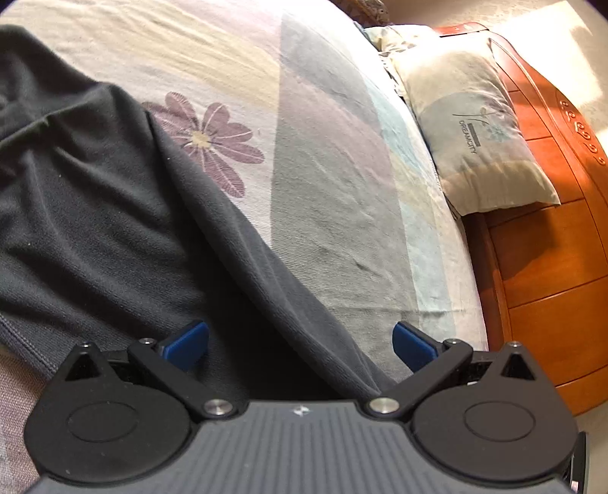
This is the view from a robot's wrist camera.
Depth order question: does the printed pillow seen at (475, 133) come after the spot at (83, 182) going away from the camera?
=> Yes.
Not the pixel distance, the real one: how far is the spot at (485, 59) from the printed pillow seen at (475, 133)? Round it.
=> Approximately 0.32 meters.
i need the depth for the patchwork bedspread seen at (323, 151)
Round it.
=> Approximately 0.30 meters.
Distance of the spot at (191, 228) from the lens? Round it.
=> Approximately 0.16 meters.
